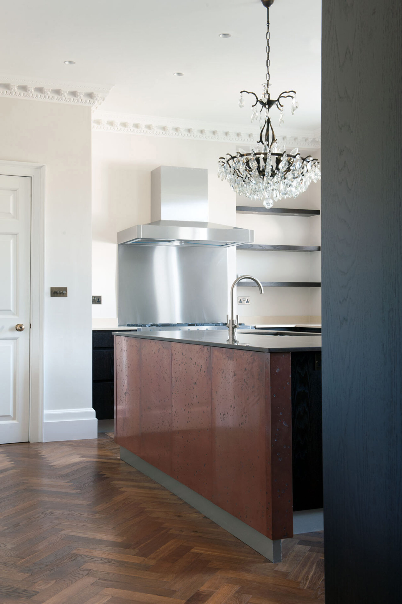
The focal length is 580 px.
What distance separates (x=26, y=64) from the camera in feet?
15.0

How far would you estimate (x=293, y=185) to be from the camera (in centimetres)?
393

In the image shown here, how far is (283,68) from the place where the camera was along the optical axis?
4.66 meters

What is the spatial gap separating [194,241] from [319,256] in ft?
5.88

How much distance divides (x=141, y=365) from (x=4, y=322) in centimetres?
167

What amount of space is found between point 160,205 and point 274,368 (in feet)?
12.6

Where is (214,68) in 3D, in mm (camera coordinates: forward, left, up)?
(4652, -113, 1889)

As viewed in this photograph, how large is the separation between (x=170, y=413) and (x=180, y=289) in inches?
119

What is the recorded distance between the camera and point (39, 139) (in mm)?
4871

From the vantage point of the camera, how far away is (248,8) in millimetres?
3748

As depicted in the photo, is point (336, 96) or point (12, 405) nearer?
point (336, 96)

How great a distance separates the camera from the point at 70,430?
4.85 metres

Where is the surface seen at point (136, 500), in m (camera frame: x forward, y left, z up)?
(3.12, 0.35, -1.08)

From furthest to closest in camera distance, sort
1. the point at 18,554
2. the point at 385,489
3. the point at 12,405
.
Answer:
the point at 12,405 > the point at 18,554 > the point at 385,489

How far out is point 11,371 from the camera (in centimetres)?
475

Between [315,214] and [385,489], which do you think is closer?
[385,489]

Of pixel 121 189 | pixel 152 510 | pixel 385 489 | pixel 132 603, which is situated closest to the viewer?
pixel 385 489

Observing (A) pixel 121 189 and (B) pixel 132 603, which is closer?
(B) pixel 132 603

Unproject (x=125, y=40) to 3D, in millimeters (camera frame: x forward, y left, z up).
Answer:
(4160, 545, 1891)

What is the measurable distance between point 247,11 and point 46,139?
2035mm

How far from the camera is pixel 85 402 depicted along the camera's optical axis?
4.96 m

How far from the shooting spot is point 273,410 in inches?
87.5

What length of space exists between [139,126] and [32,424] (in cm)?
316
